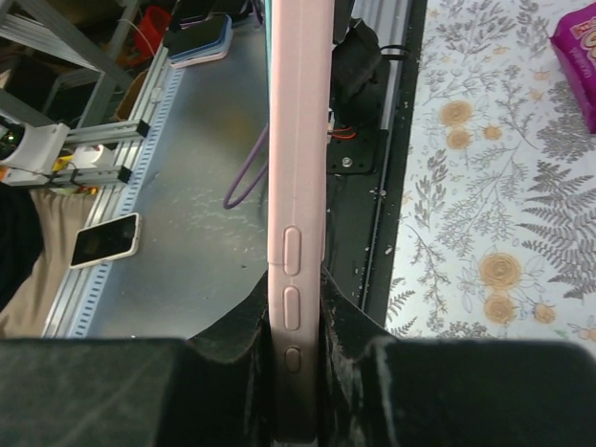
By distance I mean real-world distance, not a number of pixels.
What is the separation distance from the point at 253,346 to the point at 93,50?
2417 mm

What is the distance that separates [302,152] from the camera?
7.6 centimetres

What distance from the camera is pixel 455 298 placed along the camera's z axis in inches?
15.96

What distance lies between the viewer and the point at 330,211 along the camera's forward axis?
0.513m

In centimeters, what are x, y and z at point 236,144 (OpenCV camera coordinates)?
(-10.5, -13.6, 64.5)

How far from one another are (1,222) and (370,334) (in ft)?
3.458

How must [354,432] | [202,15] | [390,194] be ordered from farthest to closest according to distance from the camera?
[202,15] > [390,194] > [354,432]

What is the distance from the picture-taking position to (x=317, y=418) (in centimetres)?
9.3

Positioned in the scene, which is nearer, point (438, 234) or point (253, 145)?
point (438, 234)

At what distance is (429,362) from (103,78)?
2.468 m

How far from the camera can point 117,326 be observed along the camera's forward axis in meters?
0.604

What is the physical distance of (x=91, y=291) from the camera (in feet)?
2.188

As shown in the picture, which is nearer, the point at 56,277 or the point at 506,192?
the point at 506,192

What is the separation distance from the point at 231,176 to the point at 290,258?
0.556 m

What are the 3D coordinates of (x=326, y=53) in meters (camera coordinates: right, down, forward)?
(0.006, -0.033, 0.072)

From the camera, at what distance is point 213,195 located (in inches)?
24.45

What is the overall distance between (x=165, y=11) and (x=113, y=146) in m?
1.921

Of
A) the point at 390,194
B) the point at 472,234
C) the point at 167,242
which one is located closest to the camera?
the point at 472,234

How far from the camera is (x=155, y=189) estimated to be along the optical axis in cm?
69.4

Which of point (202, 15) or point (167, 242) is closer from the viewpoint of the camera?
point (167, 242)

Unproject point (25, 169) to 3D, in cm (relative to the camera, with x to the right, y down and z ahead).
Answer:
(-61.3, -12.1, 83.7)

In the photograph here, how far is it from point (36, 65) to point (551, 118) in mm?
2802

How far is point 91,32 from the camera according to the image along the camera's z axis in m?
2.527
